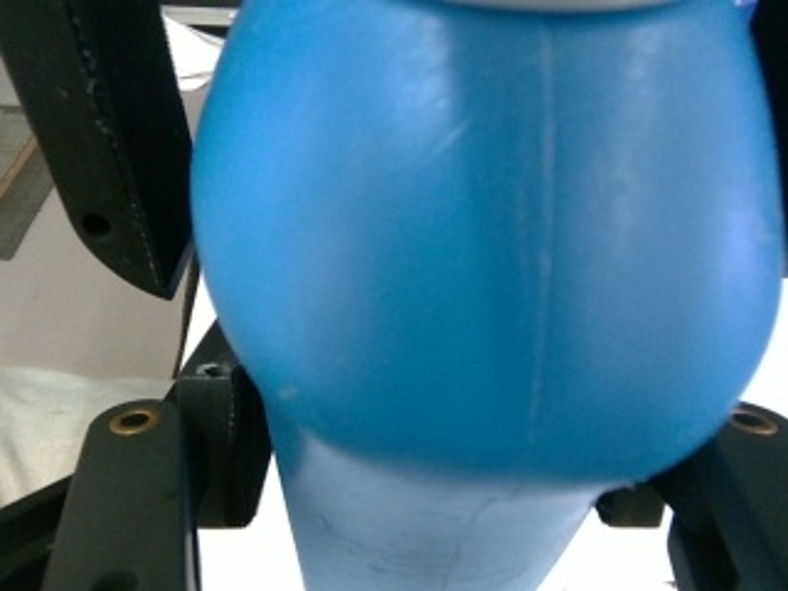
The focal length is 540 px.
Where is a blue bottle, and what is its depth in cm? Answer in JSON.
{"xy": [486, 185], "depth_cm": 4.7}
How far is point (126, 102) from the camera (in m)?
0.063
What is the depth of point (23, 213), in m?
1.240
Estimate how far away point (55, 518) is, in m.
0.069
